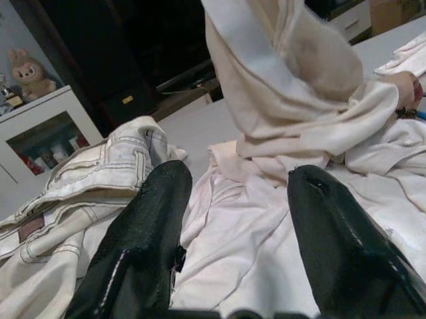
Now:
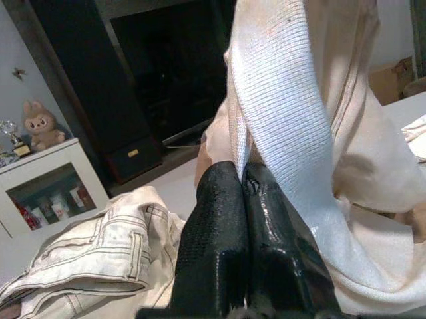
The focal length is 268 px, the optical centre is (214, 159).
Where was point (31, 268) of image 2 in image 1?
[47, 190]
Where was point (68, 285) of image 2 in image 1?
[83, 198]
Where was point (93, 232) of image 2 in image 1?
[99, 155]
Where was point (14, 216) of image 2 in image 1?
[19, 165]
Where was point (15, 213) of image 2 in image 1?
[19, 163]
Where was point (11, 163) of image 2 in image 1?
[6, 113]
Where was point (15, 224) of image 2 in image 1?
[21, 172]
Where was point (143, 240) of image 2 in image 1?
[145, 158]
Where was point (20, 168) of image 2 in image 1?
[16, 117]
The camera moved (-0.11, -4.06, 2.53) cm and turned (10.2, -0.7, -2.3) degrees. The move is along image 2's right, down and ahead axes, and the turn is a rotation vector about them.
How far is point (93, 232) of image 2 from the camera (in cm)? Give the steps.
In image 1: (99, 155)
Lens distortion: small
Without the rotation = (99, 155) rotated by (-10.2, 0.7, 2.3) degrees = (101, 198)
Shift in y = 198 - 232 = -34 px
Pixels from centre = 198 - 159 = 39 px
Depth = (focal length × move down - pixels from centre × move ahead) / shift = (268 × (-4.06) - 39 × 2.53) / (-34) = (-1088.08 - 98.67) / (-34) = -1186.75 / (-34) = 34.9 cm
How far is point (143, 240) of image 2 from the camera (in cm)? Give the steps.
In image 1: (145, 158)
Lens distortion: small
Without the rotation = (145, 158) rotated by (-10.2, 0.7, 2.3) degrees = (147, 203)
Shift in y = 203 - 240 = -37 px
Pixels from centre = 203 - 159 = 44 px
Depth = (focal length × move down - pixels from centre × move ahead) / shift = (268 × (-4.06) - 44 × 2.53) / (-37) = (-1088.08 - 111.32) / (-37) = -1199.4 / (-37) = 32.4 cm
